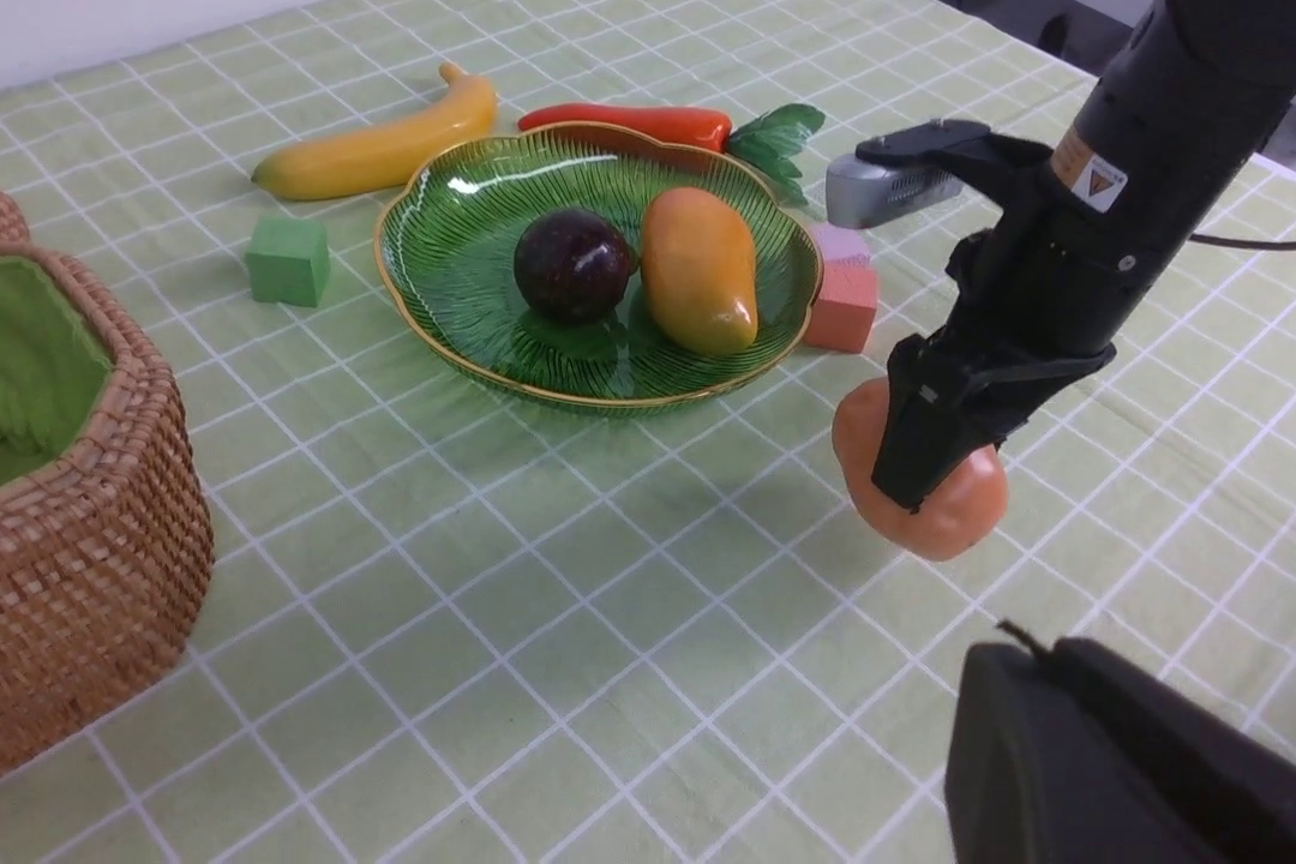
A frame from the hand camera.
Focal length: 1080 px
[request] Relative position in the image: is the fruit located at (367, 160) right or left of the lumpy orange-brown potato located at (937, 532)?
[reply] left
[request] Is the lumpy orange-brown potato sitting left or right of the carrot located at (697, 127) in the photo?
[reply] right
[request] In terms of width, is the green block located at (287, 247) smaller than 10 cm?
[reply] yes
[request] The carrot won't move. To reach it, does the lumpy orange-brown potato go up or down in the image?
[reply] up
[request] The carrot is the destination. Which way should the green block located at (287, 247) be pushed: left or right?
[reply] right
[request] vertically in the picture, does the lumpy orange-brown potato go down or up to reach the fruit located at (367, 160)?
[reply] up
[request] To place the lumpy orange-brown potato at the green block located at (287, 247), would a person move it down or up in the picture?
[reply] up
